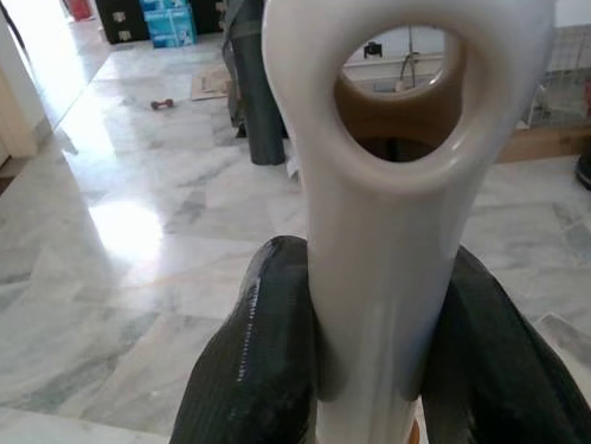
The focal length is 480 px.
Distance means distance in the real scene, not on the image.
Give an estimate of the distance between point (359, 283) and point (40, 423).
Around 44.2 inches.
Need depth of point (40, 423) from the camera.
Around 38.8 inches.
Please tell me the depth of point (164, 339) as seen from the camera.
Around 44.6 inches.
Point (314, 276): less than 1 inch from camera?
No.
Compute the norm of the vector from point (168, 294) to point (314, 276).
Around 49.1 inches.
